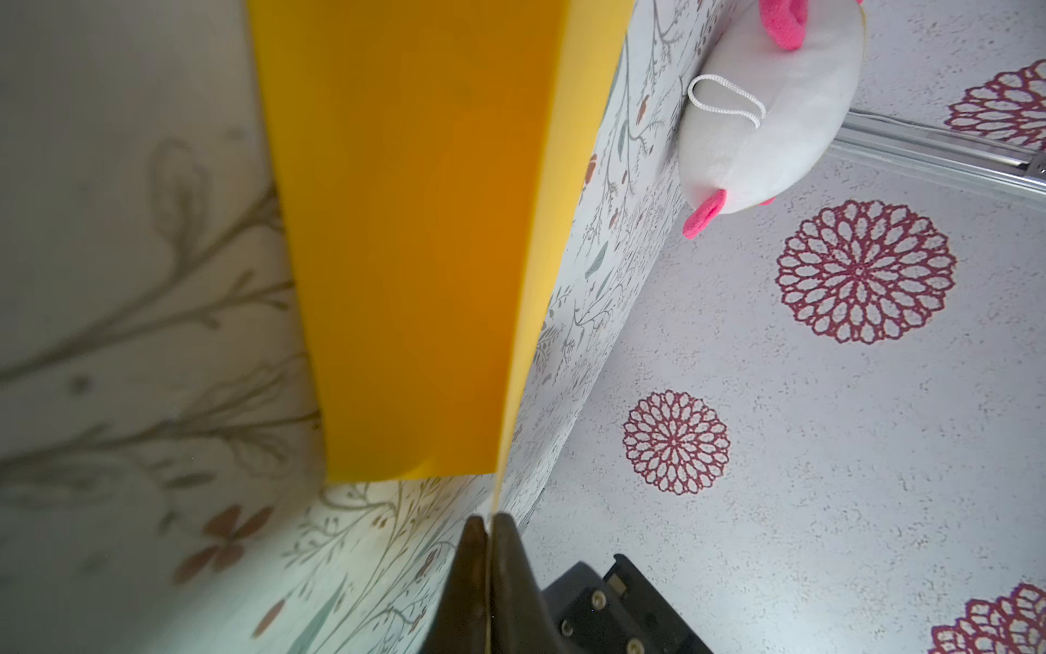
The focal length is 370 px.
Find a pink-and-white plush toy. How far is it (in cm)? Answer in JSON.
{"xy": [775, 113], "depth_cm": 19.5}
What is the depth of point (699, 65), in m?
0.23
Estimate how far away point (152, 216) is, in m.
0.04
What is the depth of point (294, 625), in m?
0.10
